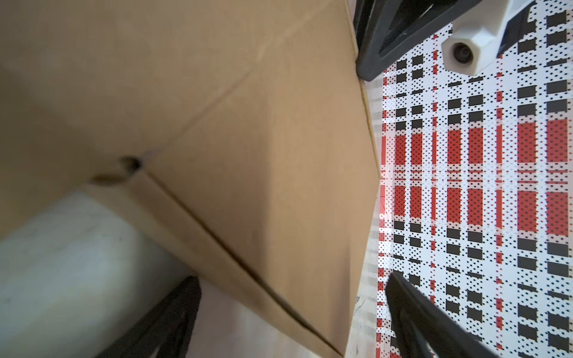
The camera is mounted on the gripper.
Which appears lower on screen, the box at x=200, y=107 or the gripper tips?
The gripper tips
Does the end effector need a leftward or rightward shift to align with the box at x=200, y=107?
Left
